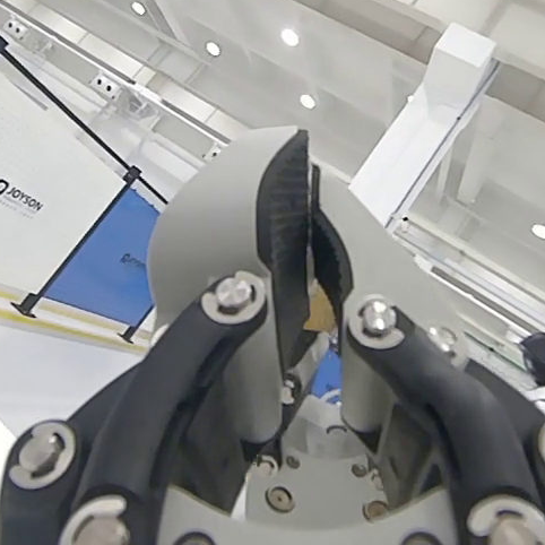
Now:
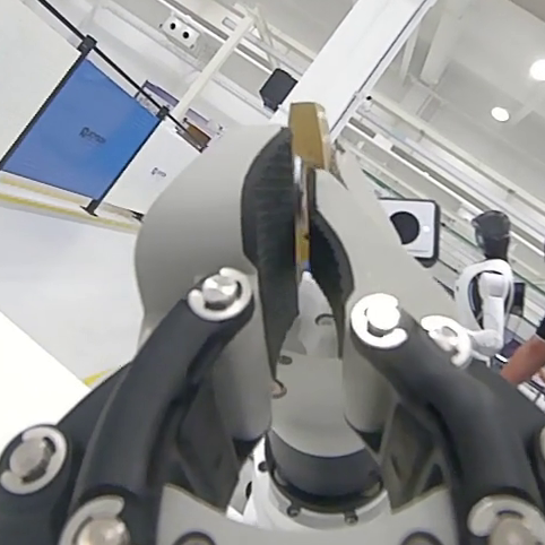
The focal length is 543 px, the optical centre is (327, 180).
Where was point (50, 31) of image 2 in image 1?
[99, 162]
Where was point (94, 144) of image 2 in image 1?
[134, 269]
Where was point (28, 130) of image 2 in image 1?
[72, 257]
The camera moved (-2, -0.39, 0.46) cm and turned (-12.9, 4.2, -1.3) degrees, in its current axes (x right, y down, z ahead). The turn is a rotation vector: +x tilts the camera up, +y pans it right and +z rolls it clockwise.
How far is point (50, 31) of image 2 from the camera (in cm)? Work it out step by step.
In image 1: (99, 162)
Lens distortion: small
Without the rotation = (99, 162) rotated by (12.9, -4.2, 1.3) degrees = (43, 27)
Shift in x = 43 - 50 = -7 px, too small to triangulate
Estimated depth ≈ 301.4 cm
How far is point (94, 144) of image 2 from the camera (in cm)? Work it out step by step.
In image 1: (134, 269)
Lens distortion: small
Without the rotation = (134, 269) rotated by (12.9, -4.2, 1.3) degrees = (89, 142)
Shift in x = 89 - 94 = -5 px, too small to triangulate
Estimated depth ≈ 401.8 cm
